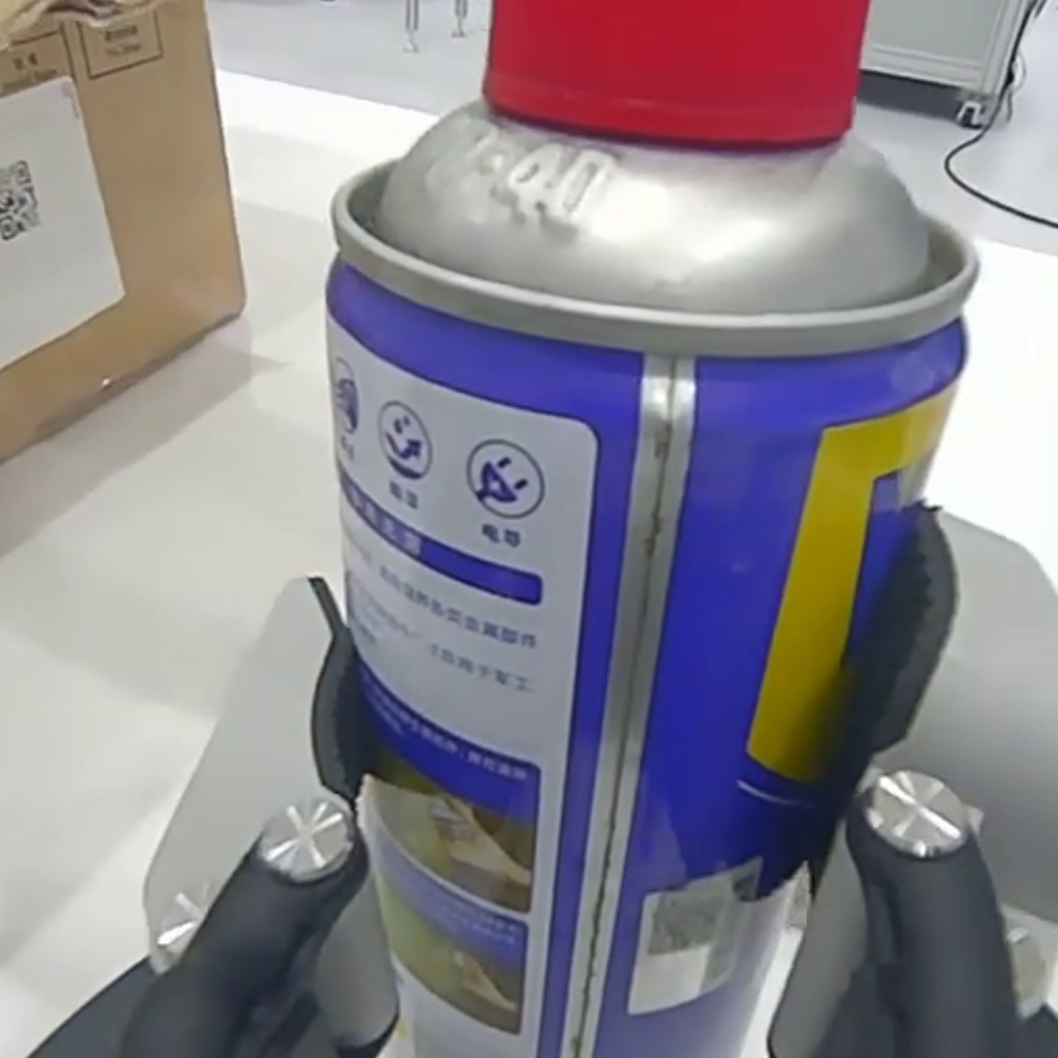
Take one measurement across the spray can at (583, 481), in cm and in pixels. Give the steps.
True span ≈ 5.6 cm
Edges: (337, 481), (928, 481)
Span in pixels = 928 - 337 = 591 px
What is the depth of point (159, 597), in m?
0.279
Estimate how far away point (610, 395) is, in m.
0.078
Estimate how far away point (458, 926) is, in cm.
11.4
